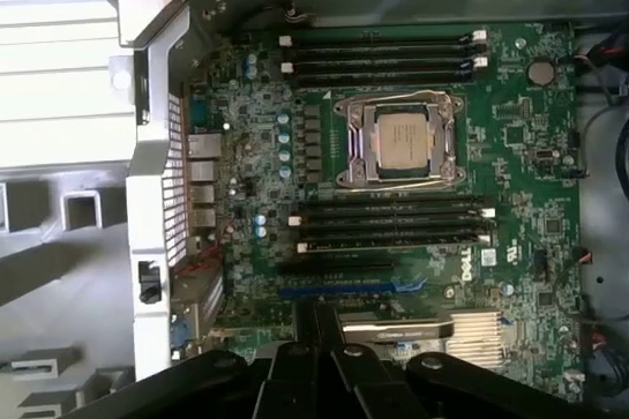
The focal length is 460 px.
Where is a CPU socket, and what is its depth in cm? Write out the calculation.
Pixel: (401, 132)
Edge pixels: (349, 142), (454, 139)
Apparent span = sqrt((454 - 349)^2 + (142 - 139)^2) = 105 px
True span: about 8.2 cm
Depth = focal length * true span / apparent span = 460 * 8.2 / 105 = 35.9 cm
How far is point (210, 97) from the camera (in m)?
0.36
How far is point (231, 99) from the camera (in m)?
0.36
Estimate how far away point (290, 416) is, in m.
0.08
